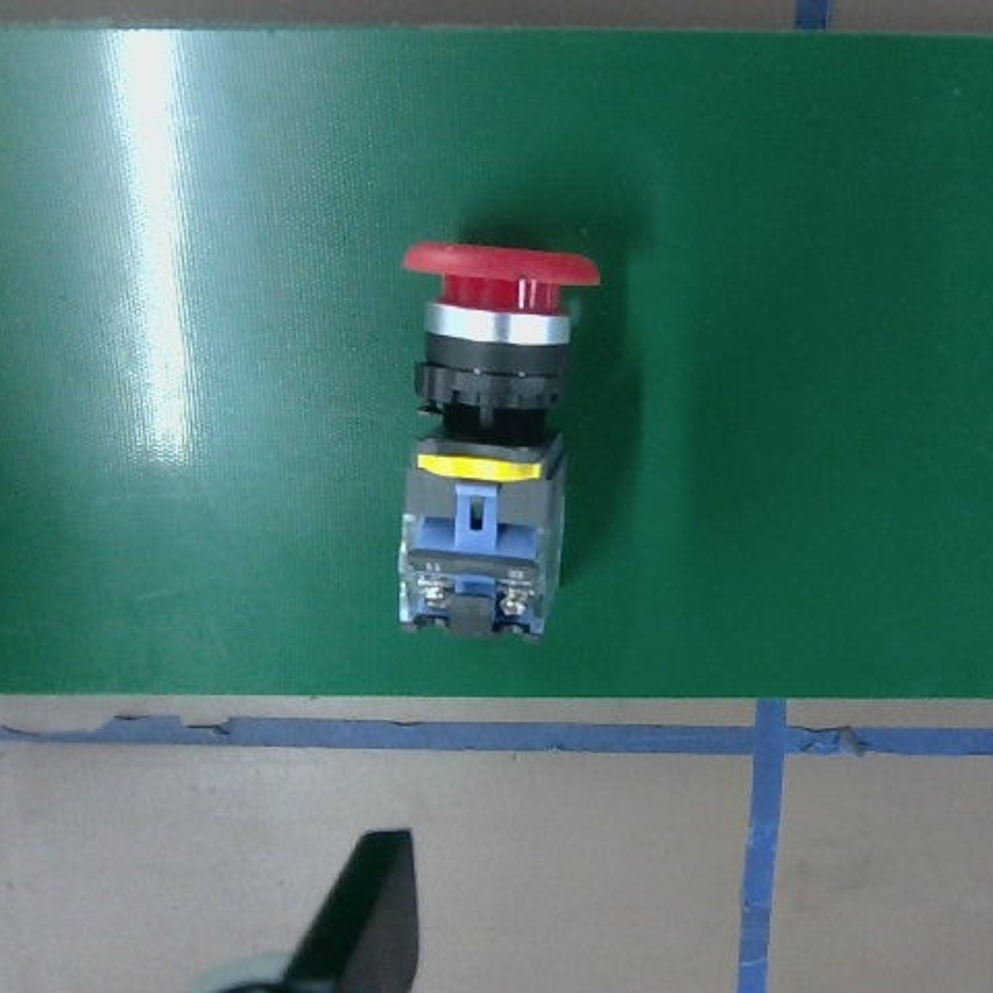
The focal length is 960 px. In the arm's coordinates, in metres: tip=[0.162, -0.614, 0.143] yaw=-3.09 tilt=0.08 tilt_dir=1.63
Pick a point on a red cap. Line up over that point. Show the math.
Red cap: at (487, 278)
Spot straight below the gripper: (682, 690)
Offset right in the image ~ -0.037 m
Offset up in the image ~ 0.096 m
Image right, in the arm's axes = (cos(yaw), sin(yaw)) = (cos(-3.09), sin(-3.09)) = (-0.999, -0.052)
Image up, in the arm's axes = (-sin(yaw), cos(yaw)) = (0.052, -0.999)
Move = offset right * image right + offset up * image up = -0.037 * (-0.999, -0.052) + 0.096 * (0.052, -0.999) = (0.042, -0.094) m
Target = tip + move = (0.162, -0.614) + (0.042, -0.094) = (0.204, -0.708) m
Length of the move = sqrt(0.042**2 + (-0.094)**2) = 0.103 m
Lined up already (within 0.02 m)? 0.103 >= 0.02, so no
